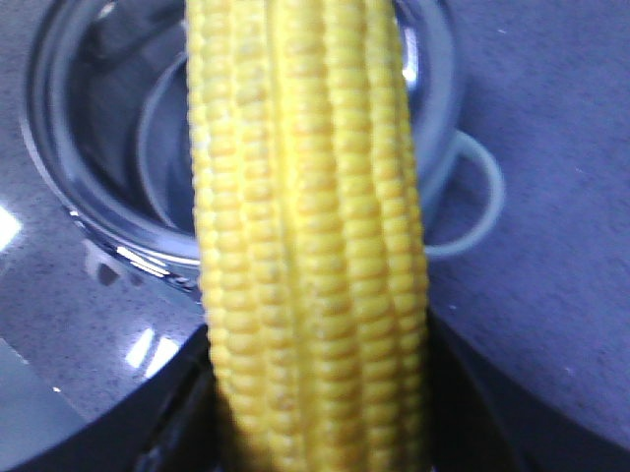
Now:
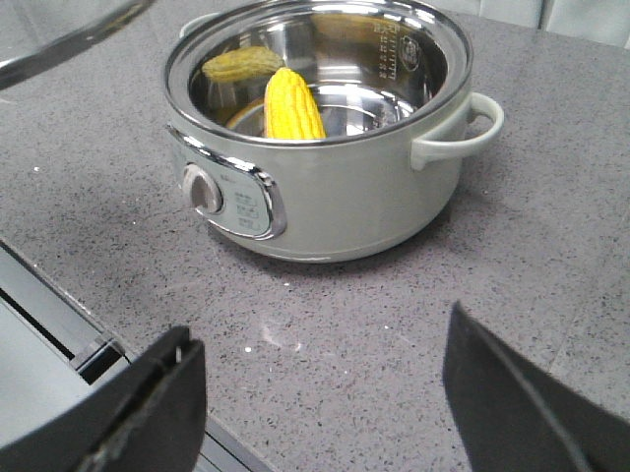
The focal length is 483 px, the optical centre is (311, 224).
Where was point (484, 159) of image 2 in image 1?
[481, 132]
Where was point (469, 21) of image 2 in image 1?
out of view
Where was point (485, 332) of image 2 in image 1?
on the gripper
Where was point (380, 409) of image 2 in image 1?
out of view
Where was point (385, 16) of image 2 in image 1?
out of view
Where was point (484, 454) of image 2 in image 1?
on the gripper
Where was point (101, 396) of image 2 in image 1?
on the gripper
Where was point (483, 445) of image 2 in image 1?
on the gripper
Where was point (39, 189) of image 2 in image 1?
out of view
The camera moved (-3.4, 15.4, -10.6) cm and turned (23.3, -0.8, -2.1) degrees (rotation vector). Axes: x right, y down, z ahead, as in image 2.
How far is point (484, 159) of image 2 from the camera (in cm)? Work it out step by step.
Match in image 1: (481, 132)
Lens distortion: small
Without the rotation = (481, 132) rotated by (-23.3, 0.8, 2.1) degrees = (490, 338)
Shift in y = 338 - 159 = 179 px
Pixels from centre = 338 - 224 = 114 px
Depth = (focal length * move down - pixels from centre * move ahead) / shift = (483 * 15.4 - 114 * (-10.6)) / 179 = (7438.2 - (-1208.4)) / 179 = 8646.6 / 179 = 48.3 cm
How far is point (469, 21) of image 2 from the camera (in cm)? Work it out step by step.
Match in image 1: out of view, so can't triangulate
Depth by eye: about 69.2 cm
